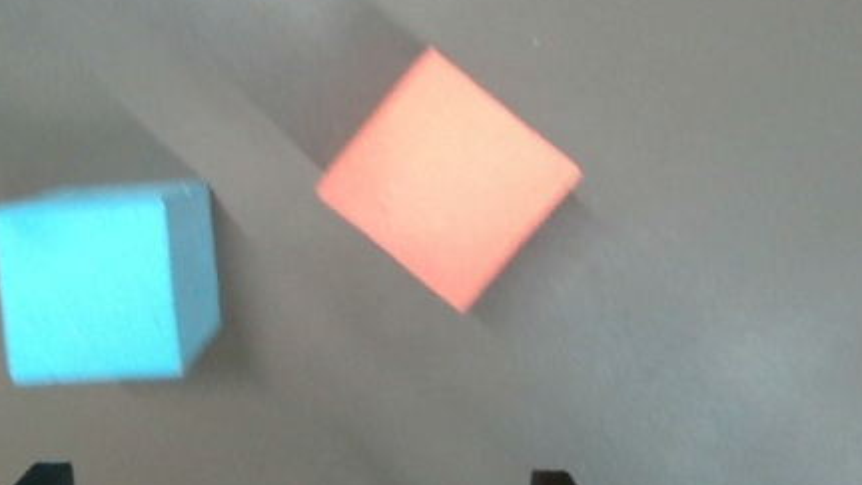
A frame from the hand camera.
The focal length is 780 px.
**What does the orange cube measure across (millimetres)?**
65 mm or so.

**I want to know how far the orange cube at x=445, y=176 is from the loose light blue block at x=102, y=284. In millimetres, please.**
About 117 mm.

